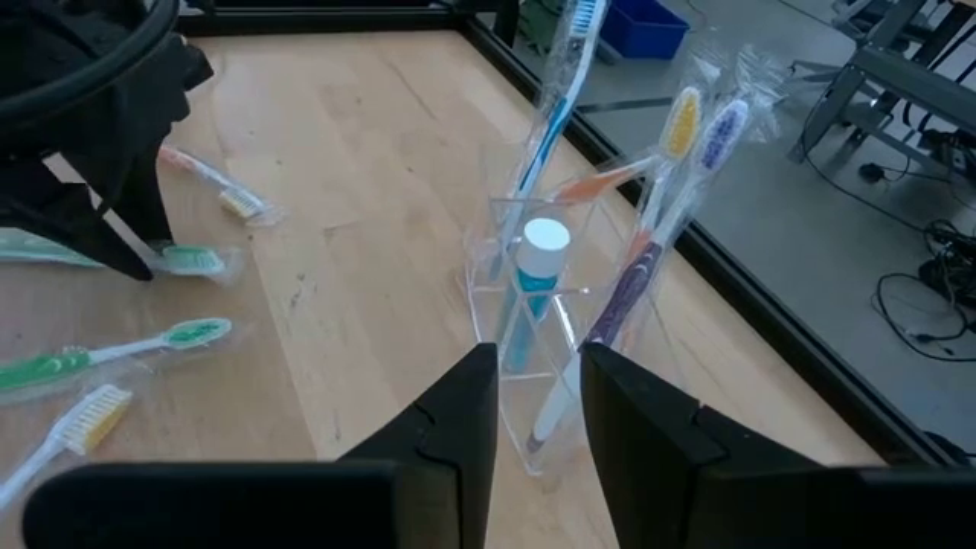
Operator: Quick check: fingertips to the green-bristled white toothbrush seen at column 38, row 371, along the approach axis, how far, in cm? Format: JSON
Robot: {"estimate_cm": 10.8}
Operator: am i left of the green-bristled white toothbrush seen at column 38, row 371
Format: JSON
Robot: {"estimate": false}
